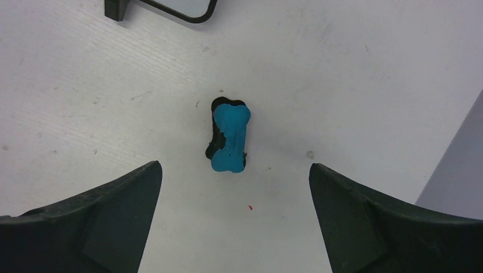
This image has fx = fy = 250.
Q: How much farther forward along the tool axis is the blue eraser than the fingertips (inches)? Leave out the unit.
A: 2.7
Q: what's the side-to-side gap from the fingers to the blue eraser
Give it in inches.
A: 0.4 left
